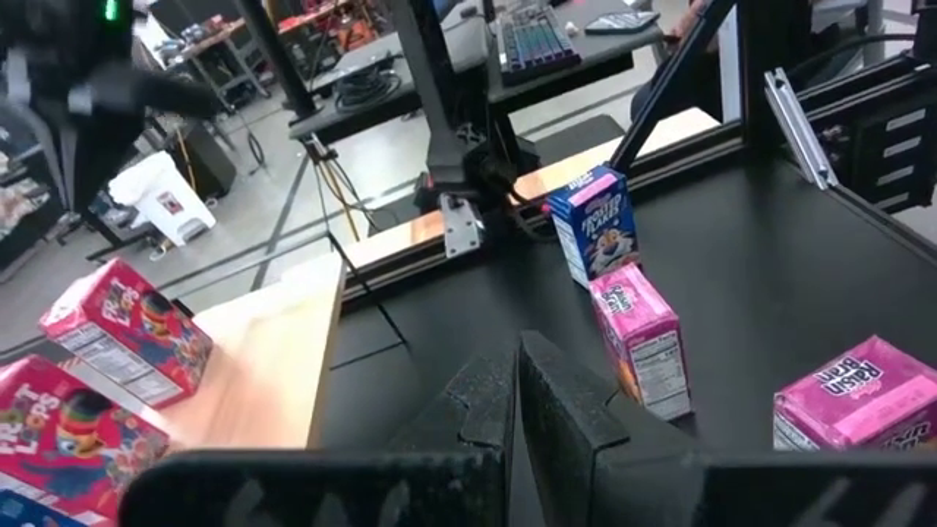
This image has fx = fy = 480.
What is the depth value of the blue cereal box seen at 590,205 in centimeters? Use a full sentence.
The blue cereal box seen at 590,205 lies at roughly 47.7cm from the camera.
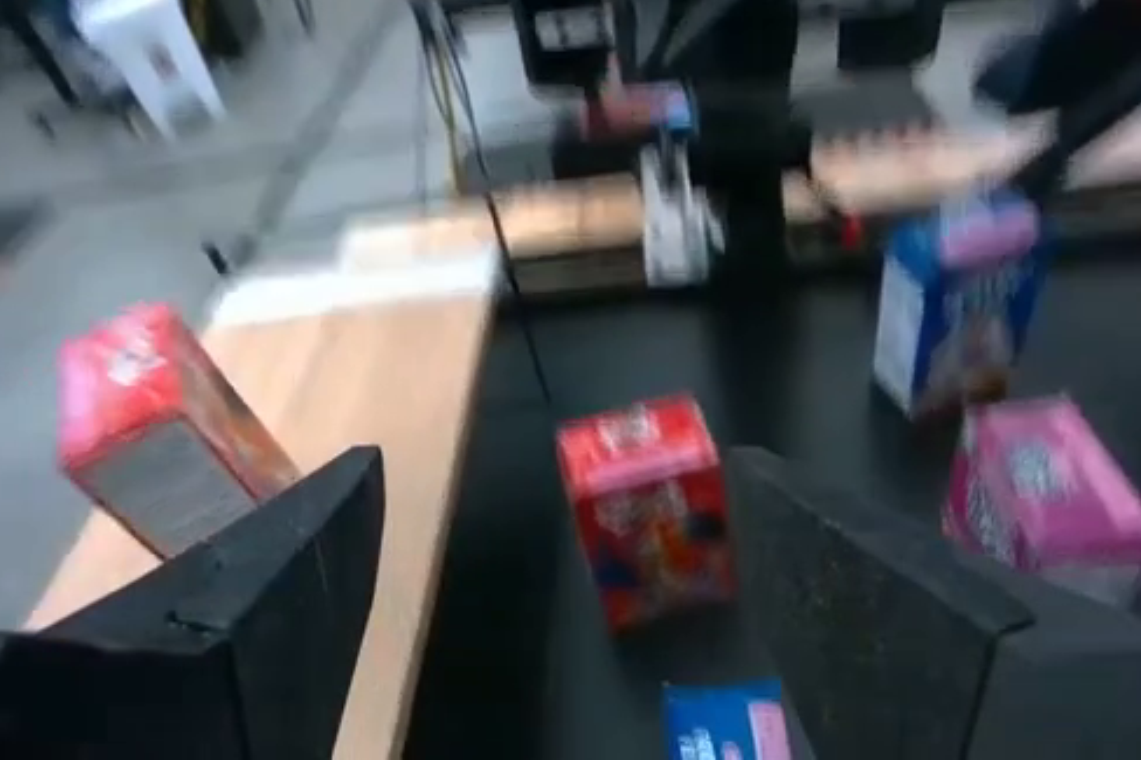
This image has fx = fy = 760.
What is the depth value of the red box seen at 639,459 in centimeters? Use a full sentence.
The red box seen at 639,459 lies at roughly 35.7cm from the camera.
